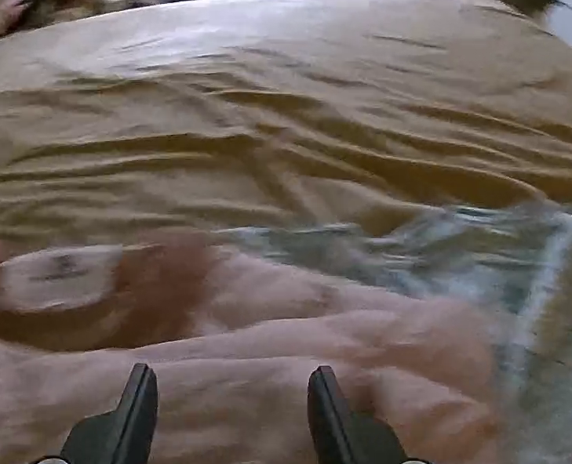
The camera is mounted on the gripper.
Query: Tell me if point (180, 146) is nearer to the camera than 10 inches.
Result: No
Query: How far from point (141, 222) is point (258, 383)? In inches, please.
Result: About 11.9 inches, straight-line.
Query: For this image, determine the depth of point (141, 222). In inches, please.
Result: Estimated at 17.9 inches.
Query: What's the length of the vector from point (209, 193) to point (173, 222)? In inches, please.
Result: That's roughly 2.1 inches.
